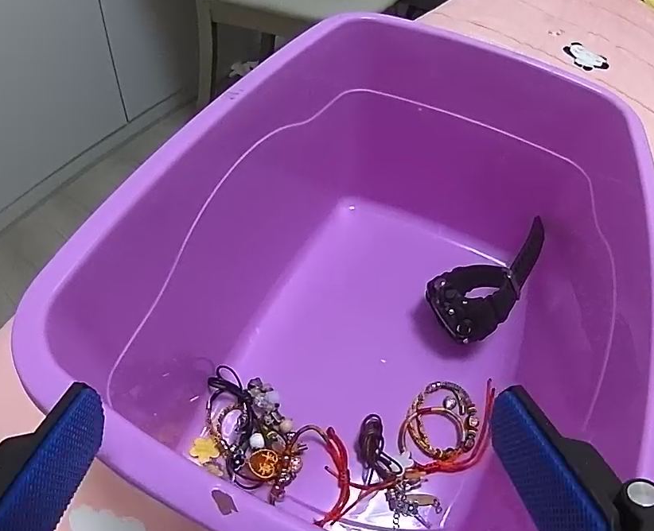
camera-to-pixel (605,168) distance: 31.0 centimeters
pixel (360,168) or pixel (644,60) farther away: pixel (644,60)
pixel (170,323) observed depth: 26.0 centimeters
range to pixel (23,163): 101.8 centimeters
est. distance pixel (605,168) to pixel (644,60): 77.3 centimeters
straight-line distance pixel (23,163) to pixel (360,168): 98.0 centimeters
pixel (18,261) camera range: 100.4 centimeters
